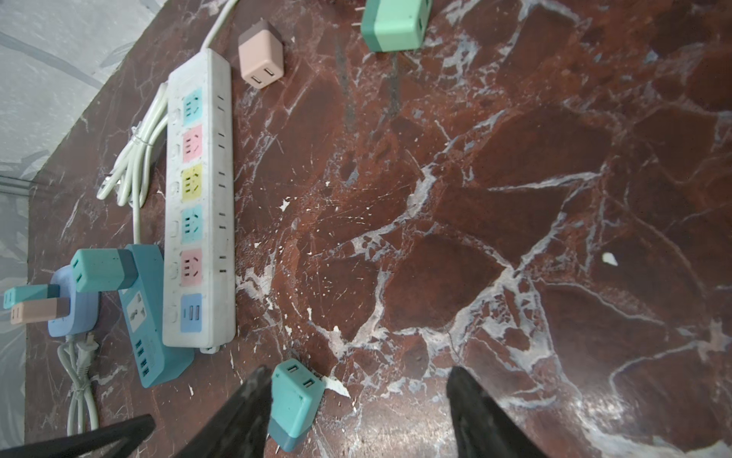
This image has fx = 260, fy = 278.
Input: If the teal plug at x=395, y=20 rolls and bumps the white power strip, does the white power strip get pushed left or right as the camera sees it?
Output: left
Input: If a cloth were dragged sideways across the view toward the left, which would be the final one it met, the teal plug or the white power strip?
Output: the white power strip
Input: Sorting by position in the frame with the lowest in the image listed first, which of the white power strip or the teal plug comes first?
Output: the white power strip
